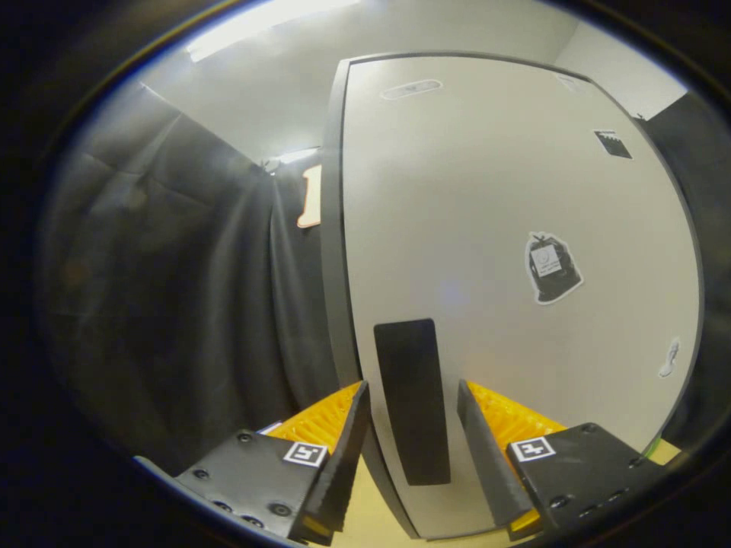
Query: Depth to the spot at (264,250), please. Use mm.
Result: roughly 870mm
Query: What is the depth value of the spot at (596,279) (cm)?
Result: roughly 11.9cm
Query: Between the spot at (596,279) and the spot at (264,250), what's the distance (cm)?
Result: roughly 92.9cm
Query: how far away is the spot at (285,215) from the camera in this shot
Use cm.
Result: roughly 88.6cm
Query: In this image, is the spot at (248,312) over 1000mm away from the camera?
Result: no
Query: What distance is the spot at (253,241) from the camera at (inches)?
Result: roughly 32.5in
